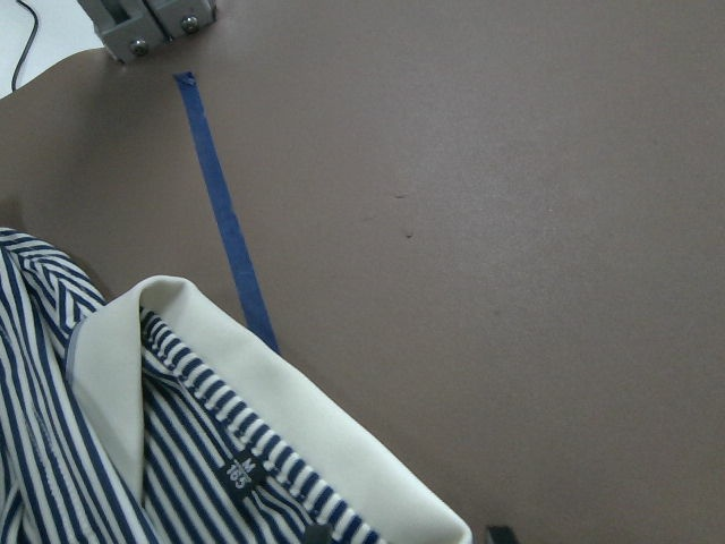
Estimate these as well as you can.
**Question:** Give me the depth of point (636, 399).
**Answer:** 18.1 cm

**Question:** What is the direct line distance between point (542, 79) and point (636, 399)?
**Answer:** 15.4 cm

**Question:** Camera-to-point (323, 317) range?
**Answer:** 22.0 cm

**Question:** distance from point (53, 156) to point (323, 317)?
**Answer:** 19.8 cm

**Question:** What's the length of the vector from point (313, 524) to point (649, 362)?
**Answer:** 12.9 cm

